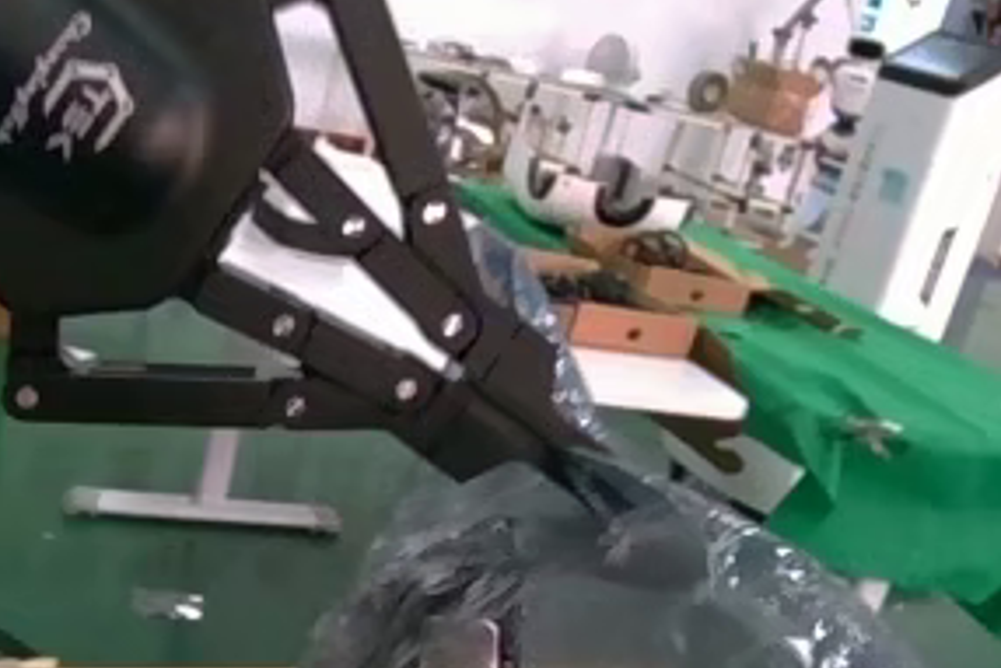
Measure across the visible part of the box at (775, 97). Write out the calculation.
Real size ≈ 36.9 cm
Opposite edges: (729, 84), (809, 107)
Size in pixels = sqrt((809 - 729)^2 + (107 - 84)^2) = 83 px
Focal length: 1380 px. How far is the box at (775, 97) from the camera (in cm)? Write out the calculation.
Depth = focal length * real size / size in pixels = 1380 * 36.9 / 83 = 613.5 cm
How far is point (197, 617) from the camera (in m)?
2.321
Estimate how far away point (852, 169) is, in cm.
321.9
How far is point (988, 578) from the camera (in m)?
1.838
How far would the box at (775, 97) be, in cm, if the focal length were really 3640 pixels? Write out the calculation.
Depth = focal length * real size / size in pixels = 3640 * 36.9 / 83 = 1618.3 cm
